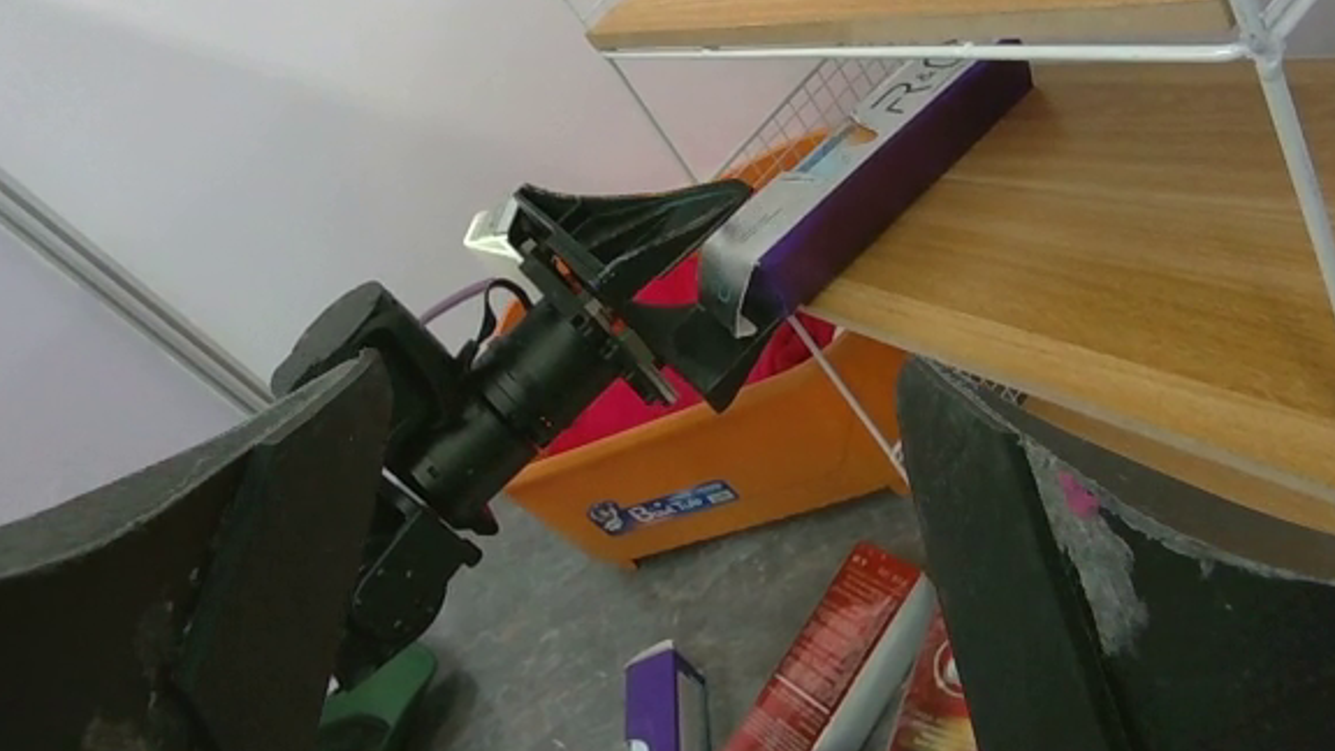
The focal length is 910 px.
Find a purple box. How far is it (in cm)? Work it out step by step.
Location: (668, 740)
Edge pixels: (626, 726), (707, 723)
Size in pixels = √((707 − 626)² + (726 − 723)²) = 81 px
True size ≈ 5.4 cm
Depth = focal length × true size / size in pixels = 910 × 5.4 / 81 = 60.7 cm
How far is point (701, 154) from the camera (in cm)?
79.4
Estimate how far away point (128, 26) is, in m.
0.776
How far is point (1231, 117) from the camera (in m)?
0.376
